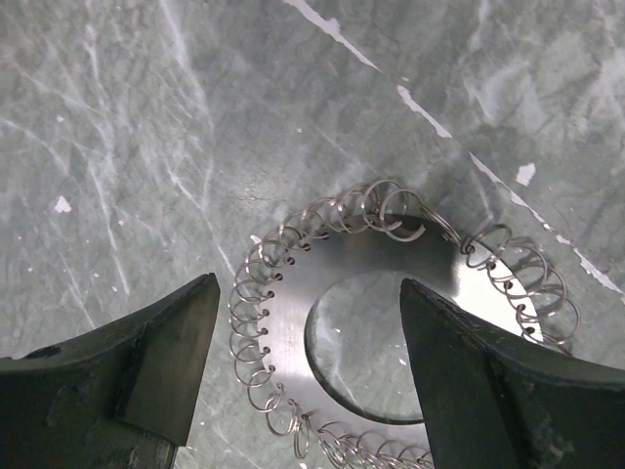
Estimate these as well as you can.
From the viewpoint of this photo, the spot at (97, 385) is sixty-eight millimetres away.
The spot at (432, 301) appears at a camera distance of one hundred fifteen millimetres.
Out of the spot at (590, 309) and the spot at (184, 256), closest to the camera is the spot at (590, 309).
